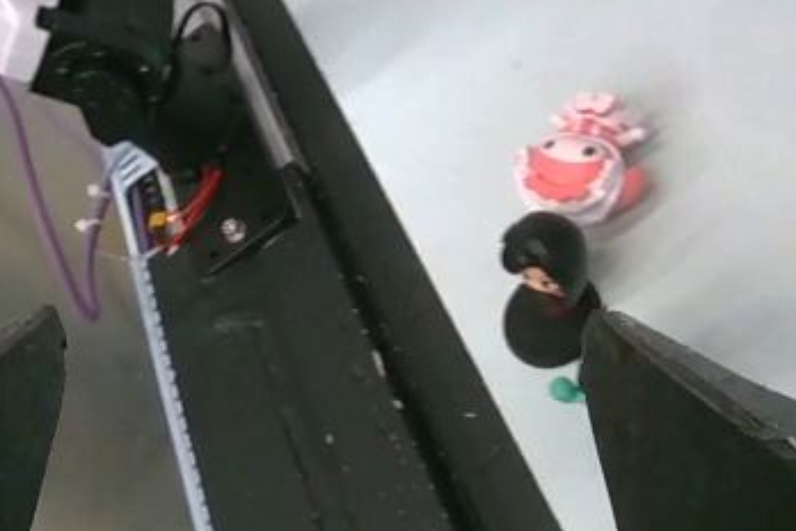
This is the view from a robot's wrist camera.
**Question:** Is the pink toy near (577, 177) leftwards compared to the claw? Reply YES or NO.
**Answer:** NO

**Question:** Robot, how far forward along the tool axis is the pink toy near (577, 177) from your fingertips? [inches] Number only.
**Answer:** 7.0

